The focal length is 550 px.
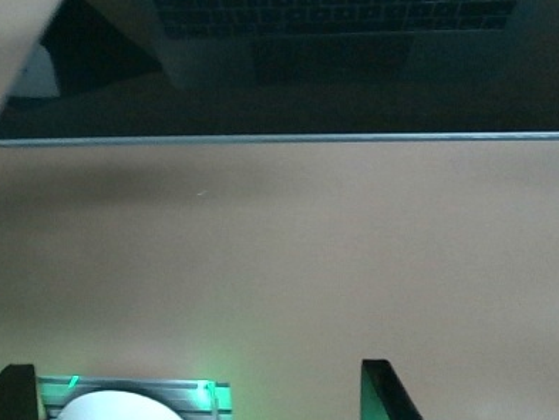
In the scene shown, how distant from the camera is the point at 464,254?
46.2 cm

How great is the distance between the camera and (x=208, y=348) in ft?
1.722

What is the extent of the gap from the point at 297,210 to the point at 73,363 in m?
0.284

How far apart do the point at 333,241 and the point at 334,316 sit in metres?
0.079

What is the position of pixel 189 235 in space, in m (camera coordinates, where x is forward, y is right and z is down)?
(0.463, -0.076, 0.021)

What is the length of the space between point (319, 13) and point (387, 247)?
9.73 inches

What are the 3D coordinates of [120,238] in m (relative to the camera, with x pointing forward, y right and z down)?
(0.467, -0.137, 0.024)

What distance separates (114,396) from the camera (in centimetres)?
55.0

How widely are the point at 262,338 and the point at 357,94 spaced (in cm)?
34.6

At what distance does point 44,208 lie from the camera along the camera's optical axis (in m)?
0.454

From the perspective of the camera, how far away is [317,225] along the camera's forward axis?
453 millimetres

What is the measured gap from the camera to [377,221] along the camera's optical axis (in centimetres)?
44.9

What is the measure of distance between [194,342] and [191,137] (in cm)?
35.7

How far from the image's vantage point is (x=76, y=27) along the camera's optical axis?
0.856 ft

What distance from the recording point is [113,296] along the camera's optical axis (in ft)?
1.636

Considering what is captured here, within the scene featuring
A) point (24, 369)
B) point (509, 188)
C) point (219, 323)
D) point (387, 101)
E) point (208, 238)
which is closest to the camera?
point (24, 369)

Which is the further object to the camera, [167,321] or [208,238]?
[167,321]

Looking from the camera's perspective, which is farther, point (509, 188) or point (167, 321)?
point (167, 321)

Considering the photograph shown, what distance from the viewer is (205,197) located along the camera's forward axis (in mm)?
444

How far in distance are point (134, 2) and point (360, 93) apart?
5.47 inches

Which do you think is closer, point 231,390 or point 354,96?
point 354,96

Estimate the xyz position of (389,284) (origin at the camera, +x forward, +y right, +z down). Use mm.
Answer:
(480, 91, 62)

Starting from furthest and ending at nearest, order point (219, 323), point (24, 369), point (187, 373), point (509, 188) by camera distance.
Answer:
1. point (187, 373)
2. point (219, 323)
3. point (509, 188)
4. point (24, 369)
